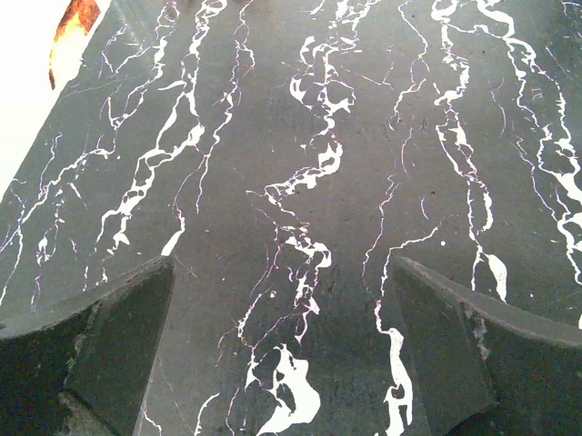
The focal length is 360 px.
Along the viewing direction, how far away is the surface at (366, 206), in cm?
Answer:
22.9 centimetres
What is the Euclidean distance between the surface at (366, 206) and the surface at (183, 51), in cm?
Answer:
22.9 centimetres
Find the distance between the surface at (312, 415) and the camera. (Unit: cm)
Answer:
17.8 centimetres
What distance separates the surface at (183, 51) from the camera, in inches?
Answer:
12.9 inches
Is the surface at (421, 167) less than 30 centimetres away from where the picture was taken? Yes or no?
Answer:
yes
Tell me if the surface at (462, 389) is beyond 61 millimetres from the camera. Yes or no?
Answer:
yes
